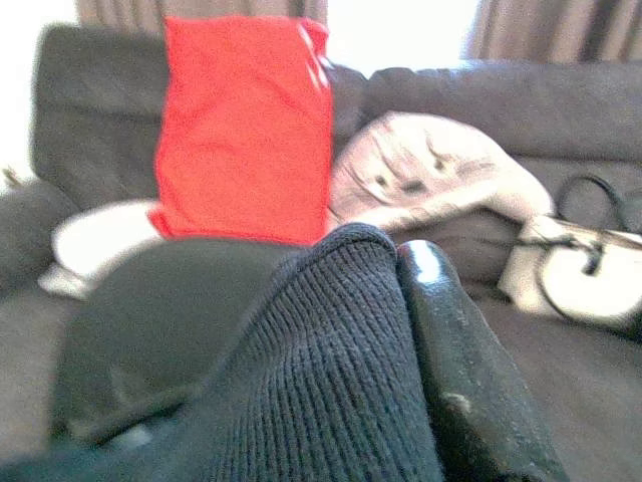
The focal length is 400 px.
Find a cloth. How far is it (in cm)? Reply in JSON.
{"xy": [246, 141], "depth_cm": 87.4}
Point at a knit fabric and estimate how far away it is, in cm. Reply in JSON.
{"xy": [315, 399], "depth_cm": 5.9}
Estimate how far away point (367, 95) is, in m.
1.017
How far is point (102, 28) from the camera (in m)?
1.022
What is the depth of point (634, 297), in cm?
74.7
